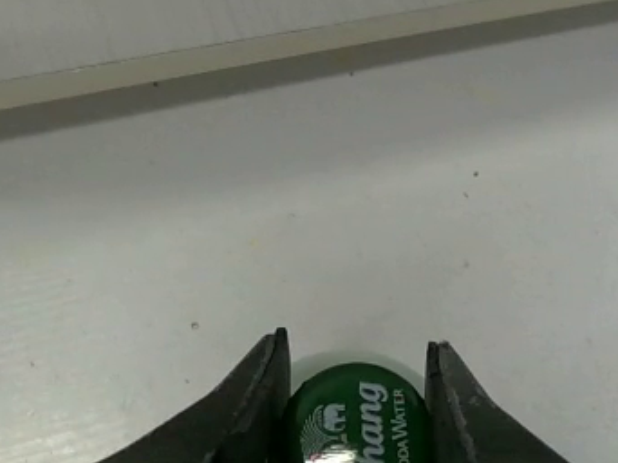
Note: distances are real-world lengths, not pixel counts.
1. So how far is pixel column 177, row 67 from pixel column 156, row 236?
7.2 centimeters.
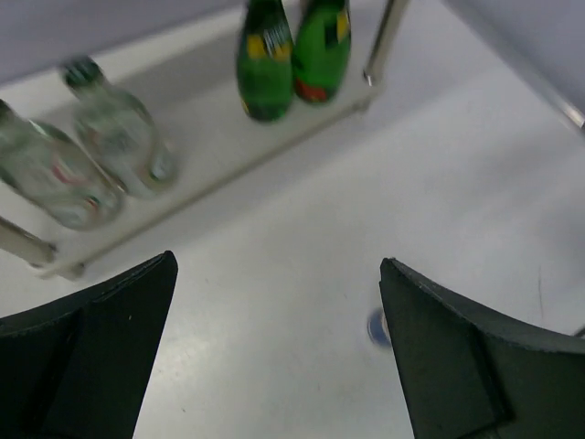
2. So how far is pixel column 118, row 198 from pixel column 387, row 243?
33.1 centimeters.
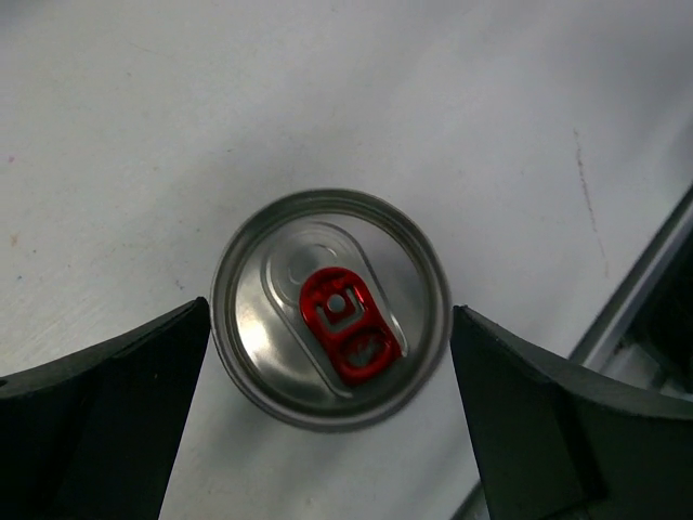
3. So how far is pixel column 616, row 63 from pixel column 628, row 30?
3.3 centimeters.
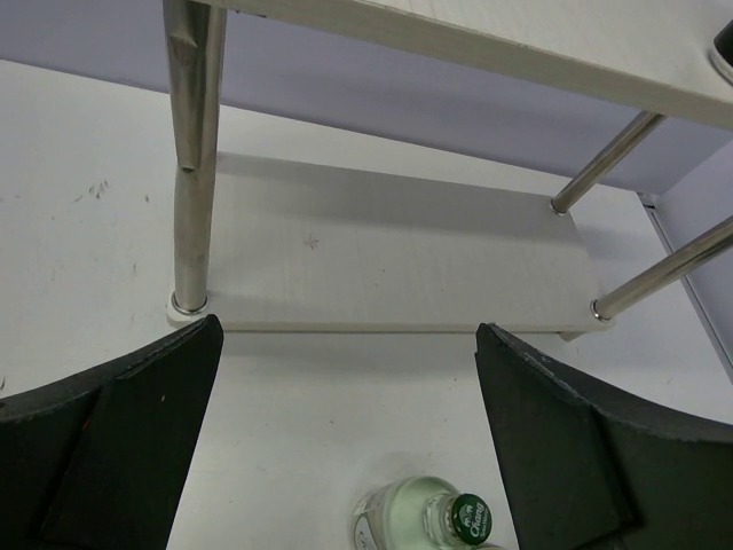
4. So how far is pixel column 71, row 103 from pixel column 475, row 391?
57.4 centimeters.
